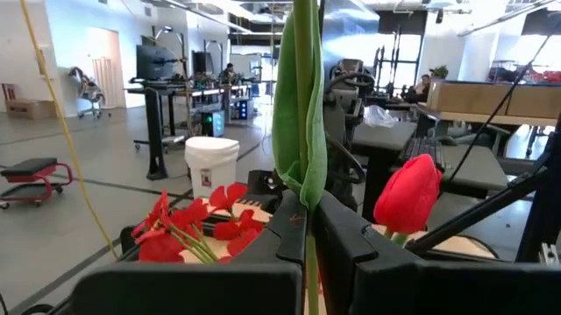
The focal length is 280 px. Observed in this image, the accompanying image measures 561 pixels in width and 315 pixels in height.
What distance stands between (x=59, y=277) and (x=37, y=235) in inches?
26.62

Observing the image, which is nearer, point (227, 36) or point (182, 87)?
point (182, 87)

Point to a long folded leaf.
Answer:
[300, 105]

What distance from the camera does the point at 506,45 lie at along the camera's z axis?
485.5cm

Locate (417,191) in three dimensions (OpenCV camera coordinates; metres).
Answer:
(0.072, 0.017, 0.152)

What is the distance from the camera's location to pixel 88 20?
5447 millimetres

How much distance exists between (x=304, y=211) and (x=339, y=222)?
1.3 centimetres

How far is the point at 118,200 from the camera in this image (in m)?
2.795

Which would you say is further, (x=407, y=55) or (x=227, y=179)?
(x=407, y=55)

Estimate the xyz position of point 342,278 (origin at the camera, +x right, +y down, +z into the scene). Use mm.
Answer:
(15, 29, 69)

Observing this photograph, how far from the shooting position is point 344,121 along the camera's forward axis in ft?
1.293

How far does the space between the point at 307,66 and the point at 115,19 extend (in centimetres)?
698.3

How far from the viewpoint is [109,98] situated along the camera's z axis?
19.244ft

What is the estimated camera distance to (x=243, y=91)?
19.612ft

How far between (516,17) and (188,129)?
19.307ft

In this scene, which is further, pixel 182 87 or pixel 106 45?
pixel 106 45

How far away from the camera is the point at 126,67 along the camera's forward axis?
580.2 centimetres

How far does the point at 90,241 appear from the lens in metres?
2.143

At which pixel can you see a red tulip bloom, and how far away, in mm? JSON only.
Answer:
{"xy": [408, 192], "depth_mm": 153}

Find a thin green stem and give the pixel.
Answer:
(312,273)
